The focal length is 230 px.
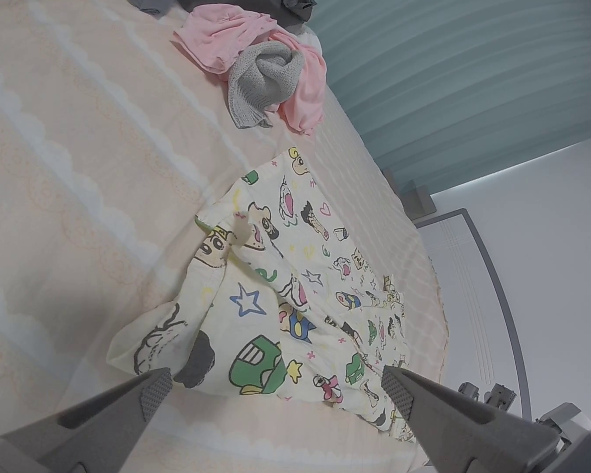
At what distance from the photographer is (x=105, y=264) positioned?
0.10 m

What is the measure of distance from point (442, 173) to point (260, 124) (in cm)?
176.5

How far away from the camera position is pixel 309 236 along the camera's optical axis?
0.29 meters

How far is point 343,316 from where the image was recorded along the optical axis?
0.29 meters

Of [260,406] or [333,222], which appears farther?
[333,222]

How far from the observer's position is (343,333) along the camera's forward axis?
0.799 feet

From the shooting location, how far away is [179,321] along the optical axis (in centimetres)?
10.5

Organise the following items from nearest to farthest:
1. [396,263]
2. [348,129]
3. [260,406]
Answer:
[260,406]
[396,263]
[348,129]

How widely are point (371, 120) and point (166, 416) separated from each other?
1.71 m

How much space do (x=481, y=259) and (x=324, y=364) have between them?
1429mm

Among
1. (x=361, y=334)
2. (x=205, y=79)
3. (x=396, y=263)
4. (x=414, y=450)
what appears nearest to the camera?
(x=205, y=79)

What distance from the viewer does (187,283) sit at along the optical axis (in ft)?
0.40

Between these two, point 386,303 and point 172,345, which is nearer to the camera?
point 172,345

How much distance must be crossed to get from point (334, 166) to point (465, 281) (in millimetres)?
1145

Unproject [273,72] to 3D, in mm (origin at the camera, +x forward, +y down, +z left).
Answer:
(252, -206, 24)

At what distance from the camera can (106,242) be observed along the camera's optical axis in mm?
102

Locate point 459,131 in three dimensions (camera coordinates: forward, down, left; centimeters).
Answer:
(131.5, -74.1, -113.2)

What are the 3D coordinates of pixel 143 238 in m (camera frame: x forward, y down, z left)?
(0.122, -0.001, 0.093)

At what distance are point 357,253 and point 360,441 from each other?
311 millimetres

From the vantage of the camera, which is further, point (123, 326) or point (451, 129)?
point (451, 129)

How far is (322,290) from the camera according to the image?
0.27 m

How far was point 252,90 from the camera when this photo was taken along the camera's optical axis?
270 millimetres

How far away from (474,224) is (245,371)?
5.696 ft
